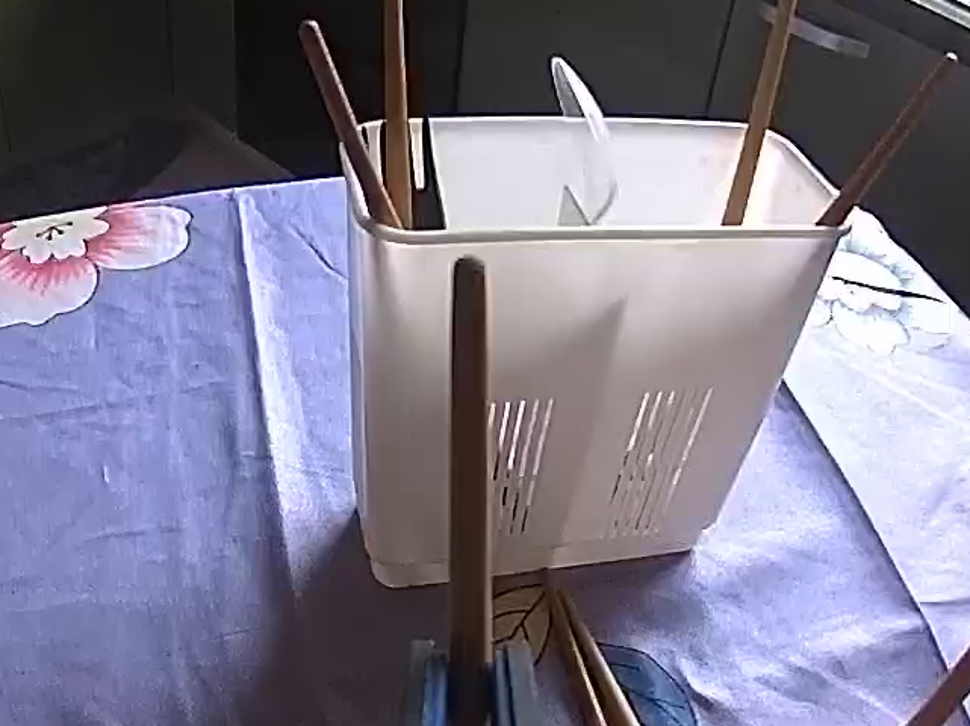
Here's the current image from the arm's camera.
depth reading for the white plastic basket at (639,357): 26.7 centimeters
